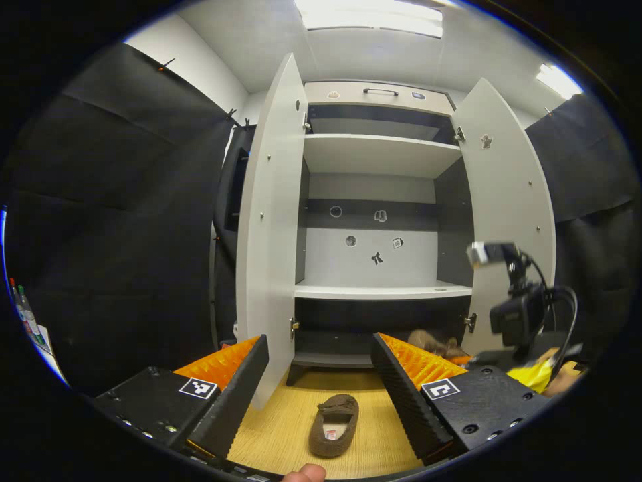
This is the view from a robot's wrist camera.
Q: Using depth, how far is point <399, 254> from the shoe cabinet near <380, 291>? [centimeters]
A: approx 32.1 centimeters
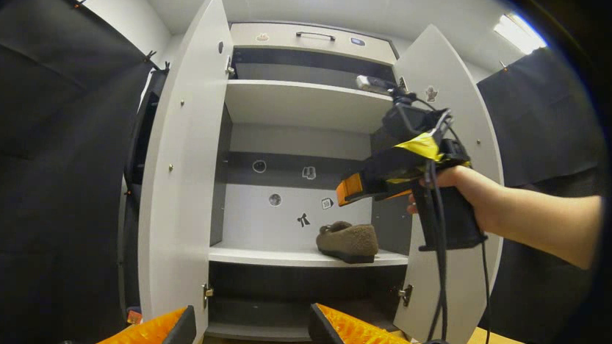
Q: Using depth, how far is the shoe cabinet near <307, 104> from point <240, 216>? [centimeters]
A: approx 46.0 centimeters
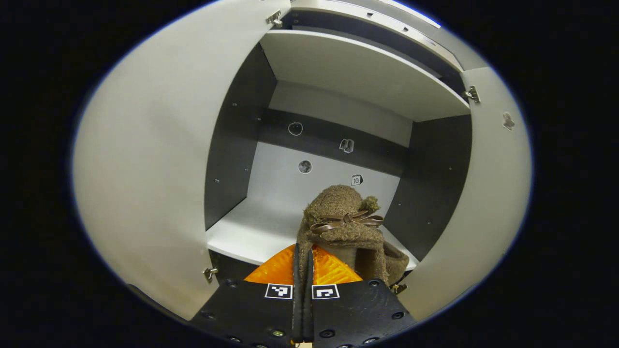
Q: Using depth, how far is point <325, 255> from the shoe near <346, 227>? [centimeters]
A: approx 3.4 centimeters
